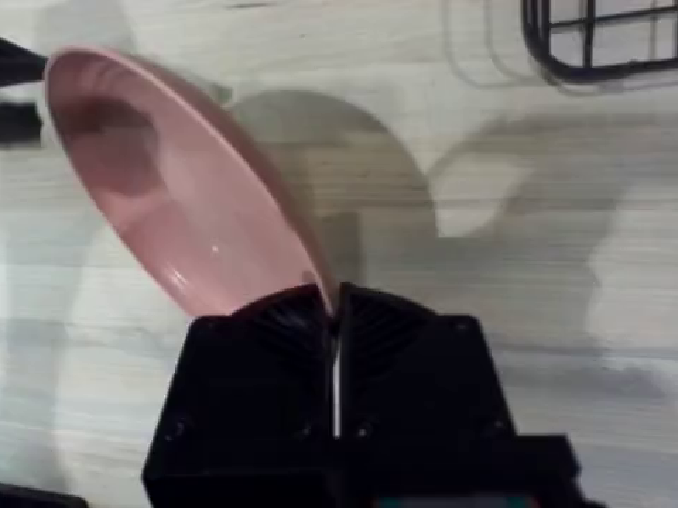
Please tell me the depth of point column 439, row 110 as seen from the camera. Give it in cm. Looks like 32.3 cm.
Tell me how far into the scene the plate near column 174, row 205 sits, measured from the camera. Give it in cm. Its depth is about 22.4 cm.
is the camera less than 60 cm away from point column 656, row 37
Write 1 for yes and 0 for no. 1
